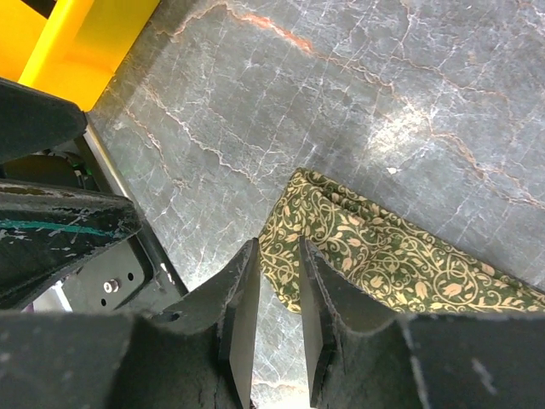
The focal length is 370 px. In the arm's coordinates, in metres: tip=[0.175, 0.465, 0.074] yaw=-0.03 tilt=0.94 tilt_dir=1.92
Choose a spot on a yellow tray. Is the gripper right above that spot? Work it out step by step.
Yellow tray: at (60, 54)
Going straight down, the gripper lands at: (331, 232)
Error right in the image ≈ -0.153 m
Error up in the image ≈ 0.104 m
Image right, in the arm's axes = (cos(yaw), sin(yaw)) = (cos(-0.03), sin(-0.03)) = (1.000, -0.030)
Image up, in the arm's axes = (-sin(yaw), cos(yaw)) = (0.030, 1.000)
Move = error right * image right + error up * image up = -0.153 * (1.000, -0.030) + 0.104 * (0.030, 1.000) = (-0.150, 0.109) m
Target = tip + move = (0.175, 0.465) + (-0.150, 0.109) = (0.025, 0.574) m
Length of the move = sqrt((-0.150)^2 + 0.109^2) = 0.185 m
Lined up (within 0.02 m)? 0.185 >= 0.02, so no
